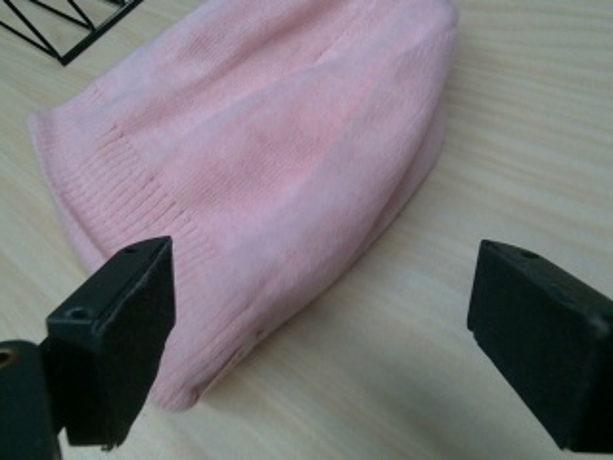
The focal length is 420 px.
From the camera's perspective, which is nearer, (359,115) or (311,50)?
(359,115)

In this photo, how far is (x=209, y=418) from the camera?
156 mm

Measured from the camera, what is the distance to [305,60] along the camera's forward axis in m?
0.21

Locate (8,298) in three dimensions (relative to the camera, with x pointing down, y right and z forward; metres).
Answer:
(0.034, -0.150, 0.200)

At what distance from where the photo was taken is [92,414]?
64mm

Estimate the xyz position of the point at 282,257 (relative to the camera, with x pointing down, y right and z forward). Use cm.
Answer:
(1.0, -0.9, 14.6)

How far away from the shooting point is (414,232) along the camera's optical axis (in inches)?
7.00

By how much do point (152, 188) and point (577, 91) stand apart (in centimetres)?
20.0

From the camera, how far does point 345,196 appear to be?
0.15 m

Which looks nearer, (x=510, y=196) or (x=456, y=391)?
(x=456, y=391)

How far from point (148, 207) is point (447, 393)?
143mm

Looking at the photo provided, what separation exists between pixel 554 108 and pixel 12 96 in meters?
0.33

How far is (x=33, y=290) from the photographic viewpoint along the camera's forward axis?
0.653 ft

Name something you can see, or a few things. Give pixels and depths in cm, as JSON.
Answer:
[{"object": "beanie", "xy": [259, 144], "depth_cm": 18.4}]

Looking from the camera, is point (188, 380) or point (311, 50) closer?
point (188, 380)

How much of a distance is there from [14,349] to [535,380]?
89 millimetres

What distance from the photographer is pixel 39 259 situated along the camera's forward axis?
207mm

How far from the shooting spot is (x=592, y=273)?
0.16 meters
